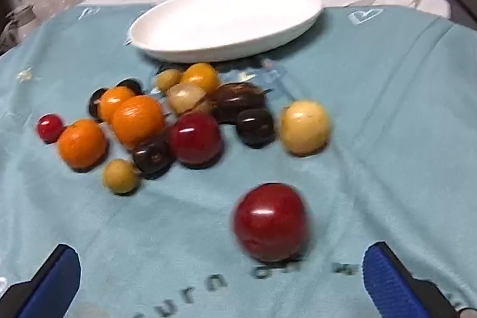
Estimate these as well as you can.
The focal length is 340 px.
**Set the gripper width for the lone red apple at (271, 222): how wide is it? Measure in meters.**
Close to 0.039 m.

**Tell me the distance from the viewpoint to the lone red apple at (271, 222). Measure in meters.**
Somewhere near 0.164 m.

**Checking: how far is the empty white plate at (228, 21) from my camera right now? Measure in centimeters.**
The camera is 45.9 cm from the empty white plate at (228, 21).

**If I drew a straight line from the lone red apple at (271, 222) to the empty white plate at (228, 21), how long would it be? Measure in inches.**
My estimate is 14.5 in.

